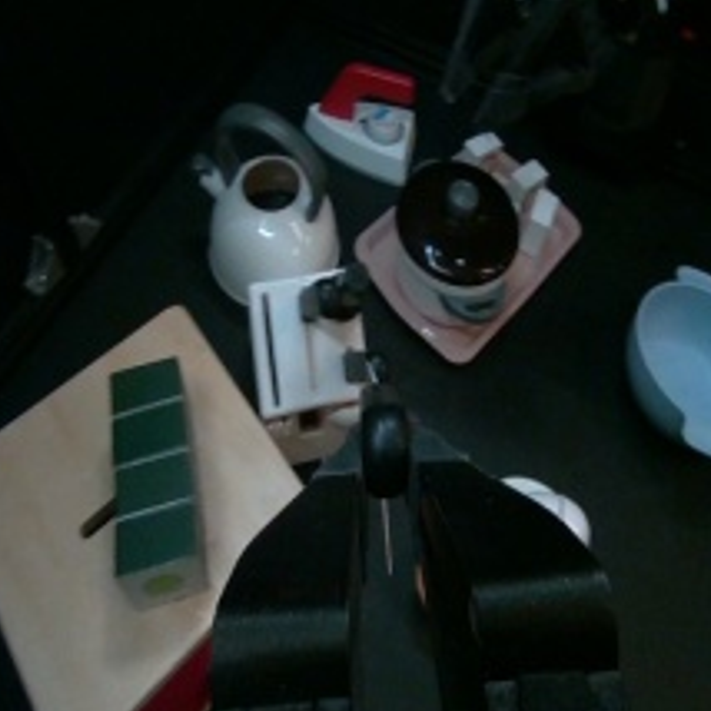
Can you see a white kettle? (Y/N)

Y.

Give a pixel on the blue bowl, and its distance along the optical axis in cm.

[699, 360], 49.2 centimetres

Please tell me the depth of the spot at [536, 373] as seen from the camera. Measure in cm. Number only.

48.3

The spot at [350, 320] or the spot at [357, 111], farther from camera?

spot at [357, 111]

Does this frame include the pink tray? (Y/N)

Y.

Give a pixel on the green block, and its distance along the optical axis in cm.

[161, 473], 26.0 centimetres

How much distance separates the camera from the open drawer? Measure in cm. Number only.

Open drawer not found.

